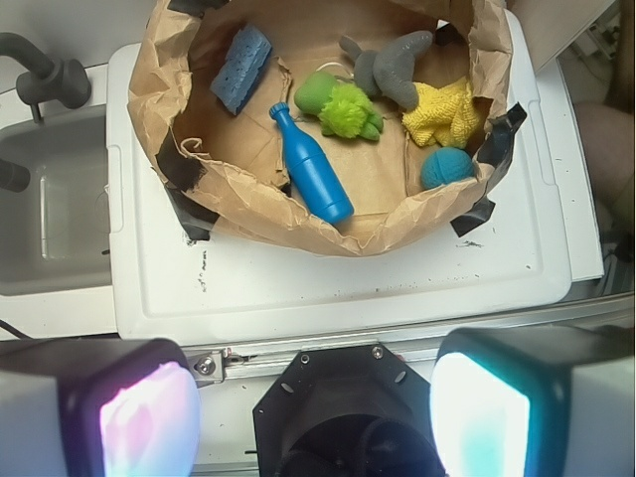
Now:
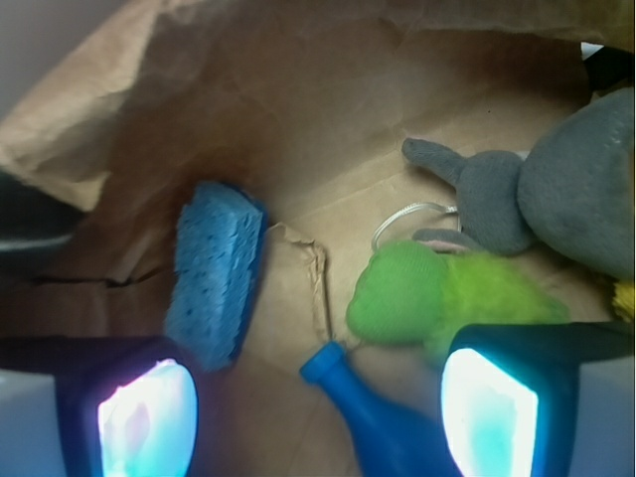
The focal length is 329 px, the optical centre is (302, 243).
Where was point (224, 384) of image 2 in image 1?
[228, 124]
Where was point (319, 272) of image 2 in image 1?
[287, 85]
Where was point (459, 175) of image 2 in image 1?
[357, 57]
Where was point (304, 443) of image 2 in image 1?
[259, 154]
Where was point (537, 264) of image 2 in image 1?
[378, 104]
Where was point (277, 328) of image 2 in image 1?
[260, 105]
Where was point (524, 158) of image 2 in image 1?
[380, 52]
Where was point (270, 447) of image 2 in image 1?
[243, 154]
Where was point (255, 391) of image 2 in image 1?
[243, 129]
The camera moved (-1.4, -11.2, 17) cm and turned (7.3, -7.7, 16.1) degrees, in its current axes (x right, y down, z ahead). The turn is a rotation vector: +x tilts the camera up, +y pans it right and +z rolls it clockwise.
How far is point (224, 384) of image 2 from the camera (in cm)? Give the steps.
Match in image 1: (228, 124)
Lens distortion: small
Without the rotation = (228, 124) rotated by (-7.3, 7.7, -16.1) degrees = (252, 189)
Disparity in y = 189 − 384 = -195 px
Pixels from centre = 189 − 243 = -54 px
Depth = (focal length × move down − pixels from centre × move ahead) / disparity = (329 × (-11.2) − (-54) × 17) / (-195) = (-3684.8 − (-918)) / (-195) = -2766.8 / (-195) = 14.2 cm
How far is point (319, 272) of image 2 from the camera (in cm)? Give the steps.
Match in image 1: (287, 85)
Lens distortion: small
Without the rotation = (287, 85) rotated by (-7.3, 7.7, -16.1) degrees = (295, 138)
Disparity in y = 138 − 272 = -134 px
Pixels from centre = 138 − 243 = -105 px
Depth = (focal length × move down − pixels from centre × move ahead) / disparity = (329 × (-11.2) − (-105) × 17) / (-134) = (-3684.8 − (-1785)) / (-134) = -1899.8 / (-134) = 14.2 cm
